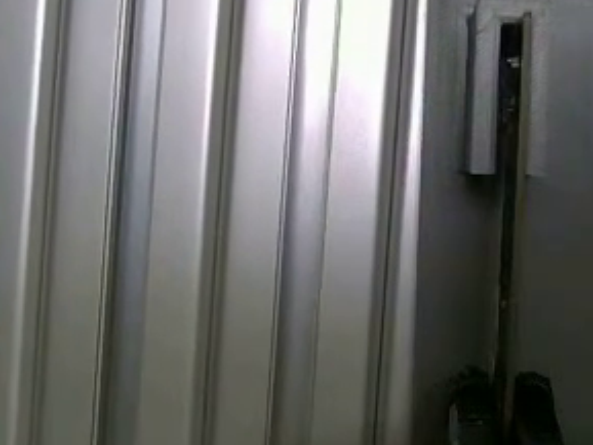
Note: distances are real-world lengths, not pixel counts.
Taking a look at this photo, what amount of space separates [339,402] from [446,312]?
33mm

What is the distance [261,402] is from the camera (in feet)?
0.635

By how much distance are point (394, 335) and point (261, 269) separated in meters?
0.034

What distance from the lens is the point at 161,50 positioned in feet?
0.628

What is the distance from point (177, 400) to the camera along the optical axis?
196 millimetres

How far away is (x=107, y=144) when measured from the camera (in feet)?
0.638

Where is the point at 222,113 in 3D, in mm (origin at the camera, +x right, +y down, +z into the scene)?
(-17, -25, 191)

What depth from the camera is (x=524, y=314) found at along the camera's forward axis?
177 millimetres

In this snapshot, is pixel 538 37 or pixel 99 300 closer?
pixel 538 37

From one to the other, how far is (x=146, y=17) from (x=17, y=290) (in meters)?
0.069

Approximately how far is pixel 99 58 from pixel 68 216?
0.037 m

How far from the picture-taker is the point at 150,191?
7.67 inches

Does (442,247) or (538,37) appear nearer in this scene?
(538,37)

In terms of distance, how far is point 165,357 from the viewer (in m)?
0.195

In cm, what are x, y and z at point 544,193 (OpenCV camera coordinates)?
(5.5, -0.6, 17.5)

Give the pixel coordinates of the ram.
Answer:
(509, 220)

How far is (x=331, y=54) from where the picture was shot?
0.187 m
